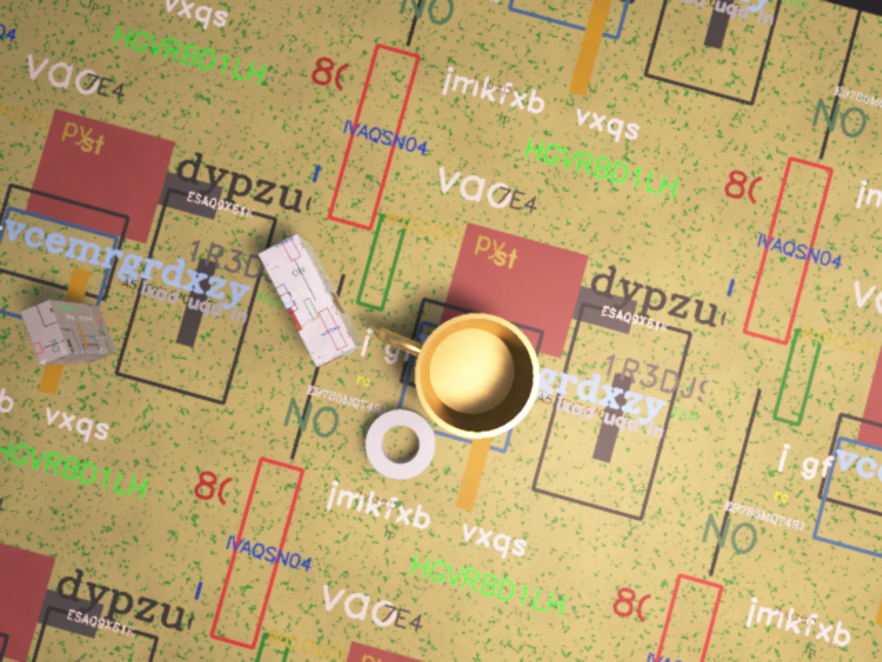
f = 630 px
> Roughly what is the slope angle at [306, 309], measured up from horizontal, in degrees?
0
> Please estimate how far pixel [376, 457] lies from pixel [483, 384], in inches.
4
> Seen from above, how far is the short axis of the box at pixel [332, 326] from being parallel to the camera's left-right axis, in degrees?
27
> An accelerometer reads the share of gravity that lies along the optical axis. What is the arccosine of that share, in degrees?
1
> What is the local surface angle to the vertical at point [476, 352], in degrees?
90
